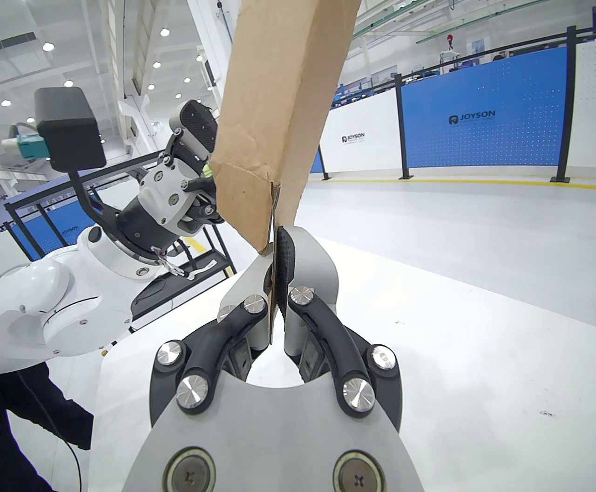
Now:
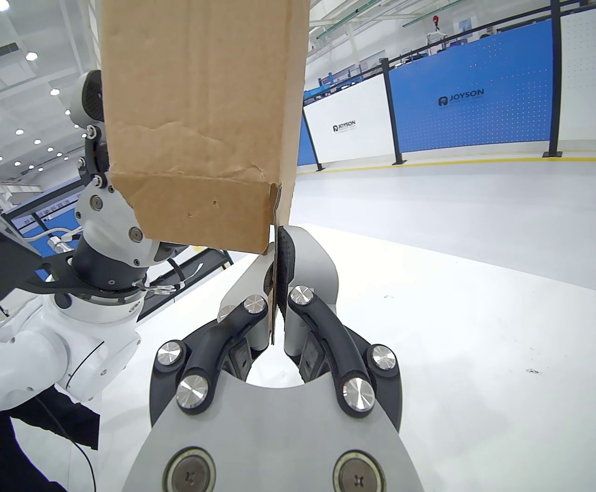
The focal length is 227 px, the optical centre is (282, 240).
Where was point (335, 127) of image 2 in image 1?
[344, 138]
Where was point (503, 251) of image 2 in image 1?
[507, 274]
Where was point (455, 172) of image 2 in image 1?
[461, 191]
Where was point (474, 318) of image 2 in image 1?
[486, 351]
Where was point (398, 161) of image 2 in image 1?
[405, 176]
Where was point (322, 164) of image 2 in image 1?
[328, 174]
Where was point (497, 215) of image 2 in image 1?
[502, 238]
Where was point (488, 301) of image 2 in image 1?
[501, 334]
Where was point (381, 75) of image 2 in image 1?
[392, 90]
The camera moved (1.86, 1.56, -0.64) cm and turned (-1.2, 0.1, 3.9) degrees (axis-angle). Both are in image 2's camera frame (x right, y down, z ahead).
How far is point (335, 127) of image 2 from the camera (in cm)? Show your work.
Same point in image 1: (344, 138)
Lens distortion: small
With the camera's turn undone = (344, 138) rotated by (1.2, -0.1, -3.9) degrees = (337, 128)
Parallax in x = 337 − 335 = 2 px, too small to triangulate
Depth ≈ 301.9 cm
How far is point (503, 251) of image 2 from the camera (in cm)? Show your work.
Same point in image 1: (507, 274)
Lens distortion: too large to triangulate
Depth ≈ 112.6 cm
